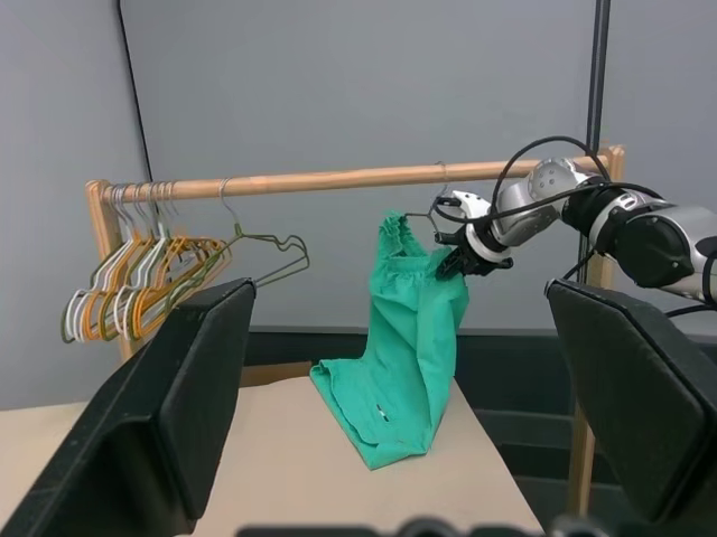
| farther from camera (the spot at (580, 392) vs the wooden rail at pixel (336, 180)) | wooden rail at pixel (336, 180) |
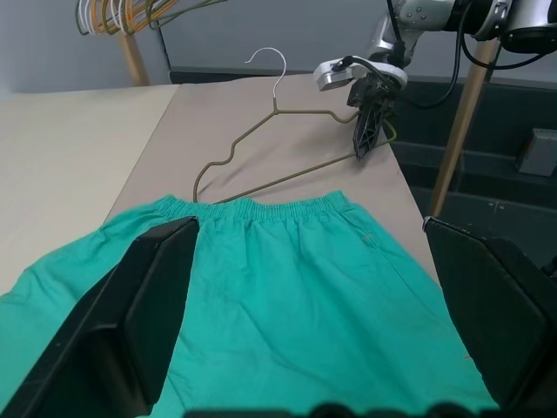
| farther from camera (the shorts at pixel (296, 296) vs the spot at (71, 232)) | spot at (71, 232) |
